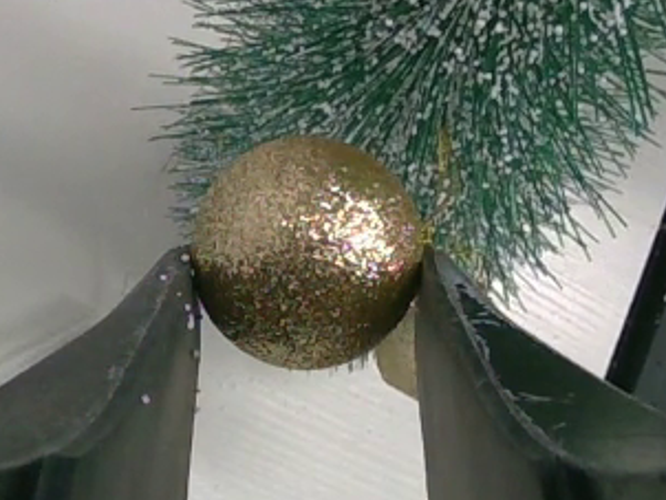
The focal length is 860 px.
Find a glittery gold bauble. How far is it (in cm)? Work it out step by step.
Location: (307, 245)
Edge pixels: (199, 200), (408, 304)
Span in the image = sqrt((408 - 199)^2 + (304 - 200)^2) = 233 px
Real span: about 3.7 cm
Depth = focal length * real span / span in the image = 860 * 3.7 / 233 = 13.7 cm
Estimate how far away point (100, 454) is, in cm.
7.1
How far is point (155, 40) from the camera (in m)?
0.41
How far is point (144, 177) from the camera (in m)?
0.40
